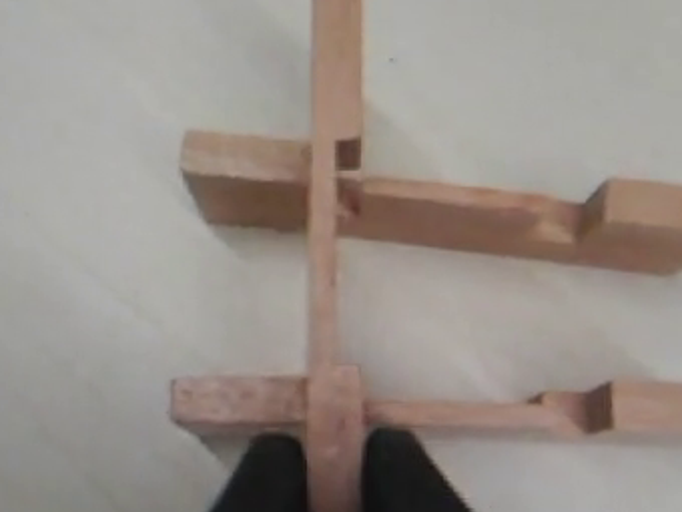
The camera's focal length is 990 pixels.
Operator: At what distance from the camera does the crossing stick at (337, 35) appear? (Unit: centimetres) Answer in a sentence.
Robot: From the viewpoint of this photo, the crossing stick at (337, 35) is 12.2 cm away.
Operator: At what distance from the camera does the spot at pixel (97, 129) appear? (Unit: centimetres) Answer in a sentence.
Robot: From the viewpoint of this photo, the spot at pixel (97, 129) is 16.1 cm away.
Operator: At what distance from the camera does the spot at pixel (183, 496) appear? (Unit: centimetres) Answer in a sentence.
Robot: From the viewpoint of this photo, the spot at pixel (183, 496) is 14.8 cm away.
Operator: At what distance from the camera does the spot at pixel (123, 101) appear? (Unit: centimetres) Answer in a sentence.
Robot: From the viewpoint of this photo, the spot at pixel (123, 101) is 16.2 cm away.
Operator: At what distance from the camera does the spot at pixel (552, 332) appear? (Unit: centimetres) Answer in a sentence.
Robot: From the viewpoint of this photo, the spot at pixel (552, 332) is 15.6 cm away.
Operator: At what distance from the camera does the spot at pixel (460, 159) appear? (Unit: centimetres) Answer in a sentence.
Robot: From the viewpoint of this photo, the spot at pixel (460, 159) is 16.2 cm away.
